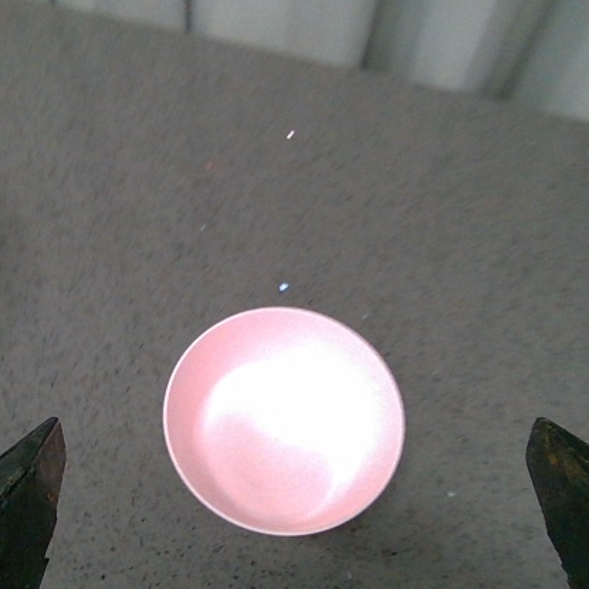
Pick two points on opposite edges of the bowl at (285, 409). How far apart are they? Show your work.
Physical span ≈ 12.2 cm
Edges: (163, 421), (403, 421)
Span in the image = 403 − 163 = 240 px
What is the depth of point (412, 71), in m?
0.529
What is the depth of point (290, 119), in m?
0.473
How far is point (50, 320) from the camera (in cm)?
35.9
